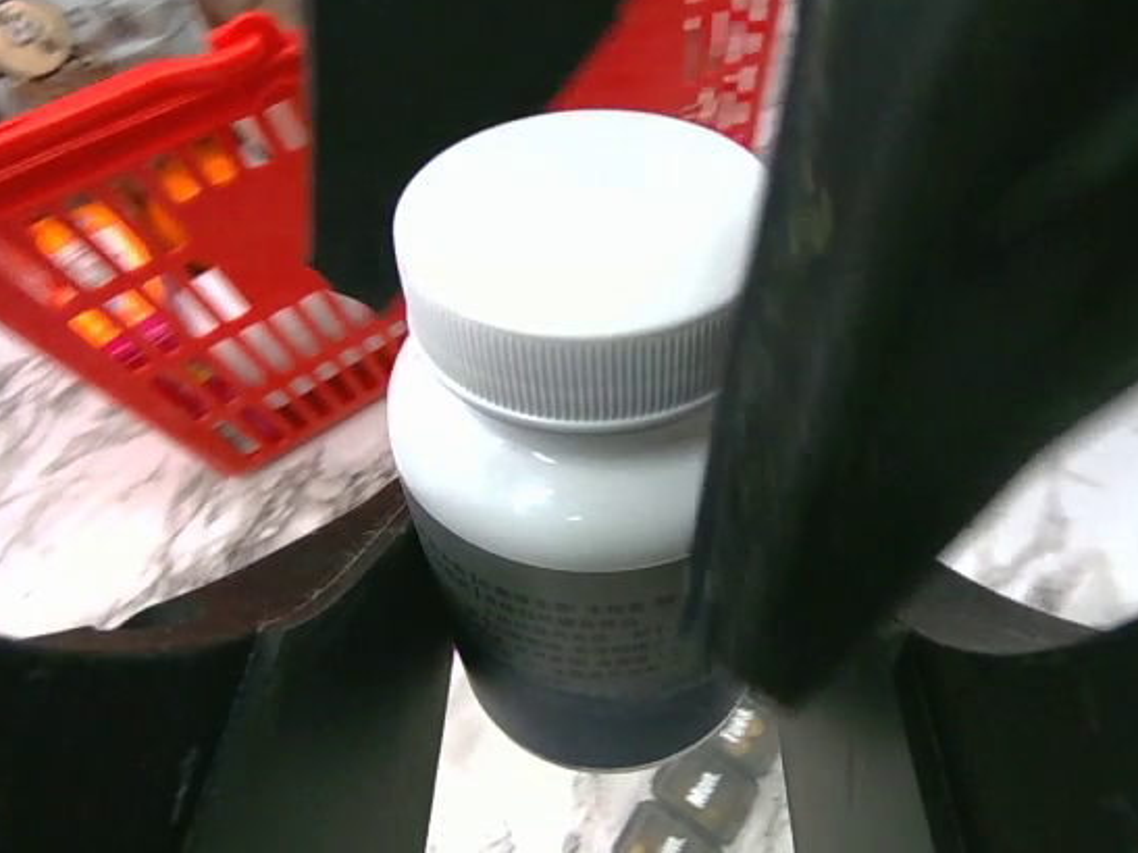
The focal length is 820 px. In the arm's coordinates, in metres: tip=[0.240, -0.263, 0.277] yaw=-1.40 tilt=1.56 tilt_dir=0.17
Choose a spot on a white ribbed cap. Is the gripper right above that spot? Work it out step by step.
White ribbed cap: at (573, 244)
Spot straight below the gripper: (615, 466)
Gap right in the picture: about 0.004 m
Gap up in the picture: about -0.023 m (measured in the arm's xy plane; from this camera angle, the point appears above the landing spot)
Picture right, in the arm's axes = (cos(yaw), sin(yaw)) = (cos(-1.40), sin(-1.40)) = (0.170, -0.985)
Picture up, in the arm's axes = (-sin(yaw), cos(yaw)) = (0.985, 0.170)
Move = gap right * picture right + gap up * picture up = 0.004 * (0.170, -0.985) + (-0.023) * (0.985, 0.170) = (-0.022, -0.008) m
New position = tip + move = (0.240, -0.263) + (-0.022, -0.008) = (0.218, -0.271) m
Distance to move = sqrt((-0.022)^2 + (-0.008)^2) = 0.023 m
Lined up (within 0.02 m)? 0.023 >= 0.02, so no
